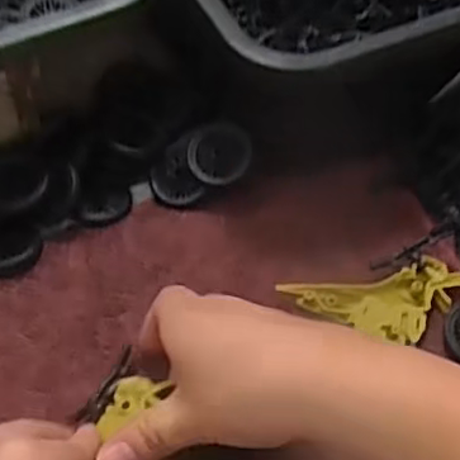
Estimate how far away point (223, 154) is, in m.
0.443
